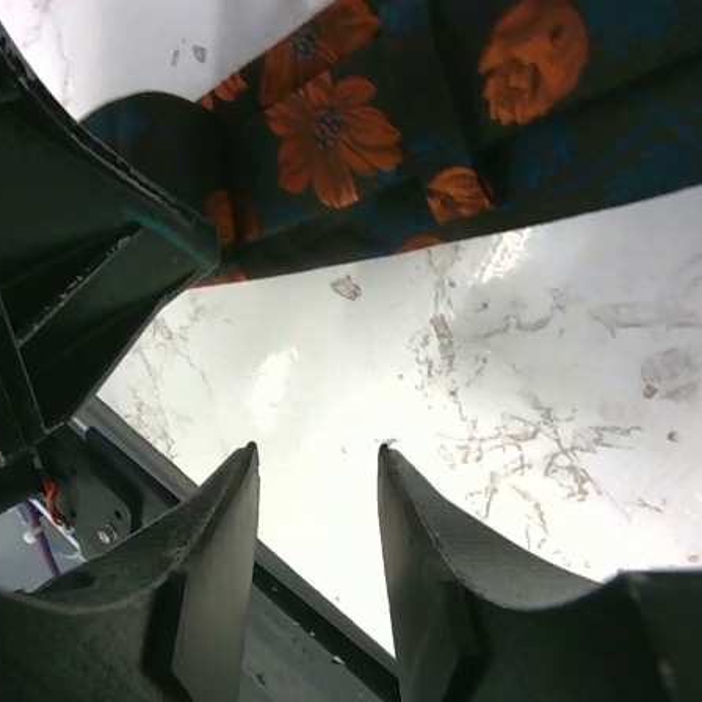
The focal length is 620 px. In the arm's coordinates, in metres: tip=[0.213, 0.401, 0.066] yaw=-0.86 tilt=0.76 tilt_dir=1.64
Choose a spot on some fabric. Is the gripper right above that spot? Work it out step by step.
Fabric: pixel (401, 126)
Spot straight below the gripper: (425, 384)
Error right in the picture ≈ -0.001 m
Error up in the picture ≈ 0.074 m
Picture right, in the arm's axes = (cos(yaw), sin(yaw)) = (cos(-0.86), sin(-0.86)) = (0.652, -0.758)
Picture up, in the arm's axes = (-sin(yaw), cos(yaw)) = (0.758, 0.652)
Move = error right · picture right + error up · picture up = -0.001 · (0.652, -0.758) + 0.074 · (0.758, 0.652) = (0.055, 0.049) m
New position = tip + move = (0.213, 0.401) + (0.055, 0.049) = (0.268, 0.450) m
Distance to move = √(0.055² + 0.049²) = 0.074 m
Lined up (within 0.02 m)? 0.074 ≥ 0.02, so no
